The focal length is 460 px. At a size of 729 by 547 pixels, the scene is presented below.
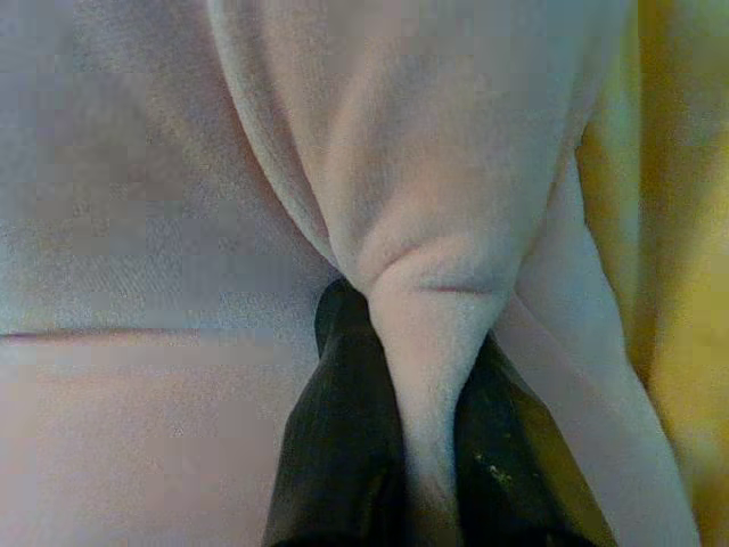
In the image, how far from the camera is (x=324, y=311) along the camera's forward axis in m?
0.083

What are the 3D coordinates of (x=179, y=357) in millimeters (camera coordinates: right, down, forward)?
(-38, 18, 98)

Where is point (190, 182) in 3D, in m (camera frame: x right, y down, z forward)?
(-0.029, -0.015, 0.078)

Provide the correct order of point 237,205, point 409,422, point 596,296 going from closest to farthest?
1. point 409,422
2. point 237,205
3. point 596,296

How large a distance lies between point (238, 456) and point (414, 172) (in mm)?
68

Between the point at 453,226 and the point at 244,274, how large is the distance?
1.86 inches

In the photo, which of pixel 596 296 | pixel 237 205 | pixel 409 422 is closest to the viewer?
pixel 409 422

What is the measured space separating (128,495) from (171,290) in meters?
0.042

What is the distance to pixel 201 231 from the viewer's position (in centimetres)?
8.4

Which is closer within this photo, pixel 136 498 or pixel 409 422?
pixel 409 422

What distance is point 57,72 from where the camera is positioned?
0.066m

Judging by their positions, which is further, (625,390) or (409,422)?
(625,390)

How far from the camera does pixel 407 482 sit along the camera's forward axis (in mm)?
59

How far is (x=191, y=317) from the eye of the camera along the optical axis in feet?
0.314

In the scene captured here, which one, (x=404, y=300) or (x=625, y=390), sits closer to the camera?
(x=404, y=300)

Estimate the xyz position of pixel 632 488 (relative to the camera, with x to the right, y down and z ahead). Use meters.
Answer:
(0.059, 0.047, 0.101)

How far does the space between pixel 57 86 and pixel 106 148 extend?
10mm

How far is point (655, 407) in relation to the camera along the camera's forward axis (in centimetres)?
10.9

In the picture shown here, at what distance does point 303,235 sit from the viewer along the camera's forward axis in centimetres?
8.7

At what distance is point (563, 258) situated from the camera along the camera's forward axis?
96mm

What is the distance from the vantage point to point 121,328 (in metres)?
0.096

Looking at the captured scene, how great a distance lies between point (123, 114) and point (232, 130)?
0.63 inches

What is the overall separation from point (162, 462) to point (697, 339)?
0.386 ft
